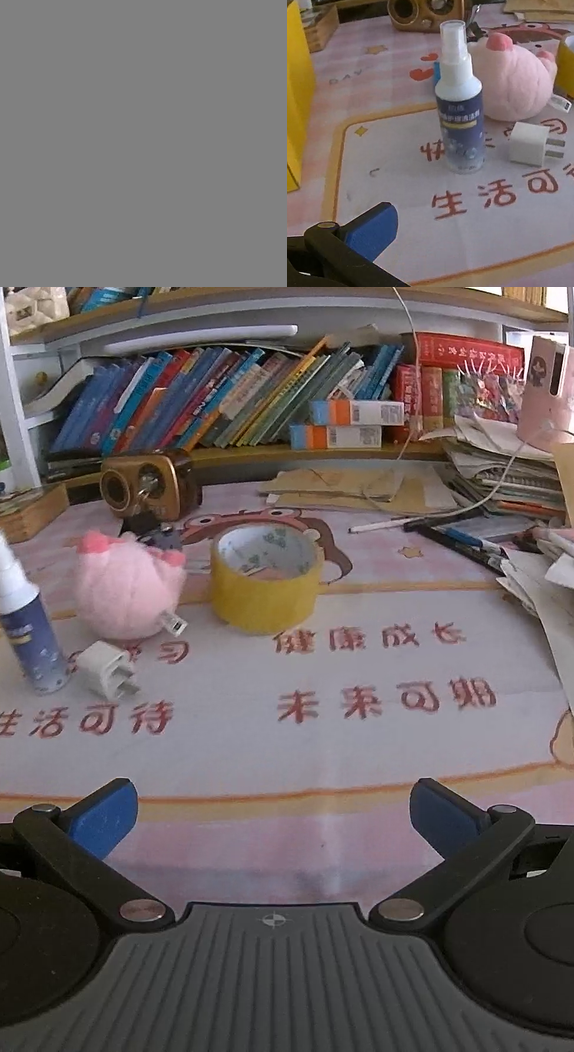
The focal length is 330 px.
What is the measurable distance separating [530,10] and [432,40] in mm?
206

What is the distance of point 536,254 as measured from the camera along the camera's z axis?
19.6 centimetres

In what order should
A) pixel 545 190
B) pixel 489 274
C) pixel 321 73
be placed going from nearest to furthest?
pixel 489 274 → pixel 545 190 → pixel 321 73

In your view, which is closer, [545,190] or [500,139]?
[545,190]

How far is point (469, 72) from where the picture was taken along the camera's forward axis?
0.217m

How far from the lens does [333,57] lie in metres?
0.490

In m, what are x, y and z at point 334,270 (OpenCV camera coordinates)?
(-0.026, 0.032, 0.079)

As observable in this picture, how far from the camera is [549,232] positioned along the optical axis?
0.207m

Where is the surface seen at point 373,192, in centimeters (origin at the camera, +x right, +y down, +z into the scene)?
(-4.7, 3.9, 26.1)

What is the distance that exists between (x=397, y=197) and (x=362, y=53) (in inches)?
11.80

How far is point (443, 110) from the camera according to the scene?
0.230 m

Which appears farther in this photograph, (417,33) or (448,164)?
(417,33)

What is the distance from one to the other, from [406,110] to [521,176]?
148mm

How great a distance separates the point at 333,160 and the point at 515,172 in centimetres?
16.4

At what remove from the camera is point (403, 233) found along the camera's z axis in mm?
226

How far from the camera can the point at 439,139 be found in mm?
301

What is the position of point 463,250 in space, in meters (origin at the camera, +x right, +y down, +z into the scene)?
(0.019, 0.070, 0.209)

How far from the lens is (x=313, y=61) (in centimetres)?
49.4

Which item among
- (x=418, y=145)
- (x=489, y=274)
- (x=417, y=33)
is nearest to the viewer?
(x=489, y=274)

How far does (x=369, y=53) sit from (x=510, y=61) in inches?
11.32

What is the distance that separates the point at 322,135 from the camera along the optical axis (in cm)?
33.1

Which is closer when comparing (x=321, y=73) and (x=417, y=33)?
(x=321, y=73)

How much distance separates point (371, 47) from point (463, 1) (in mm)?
159
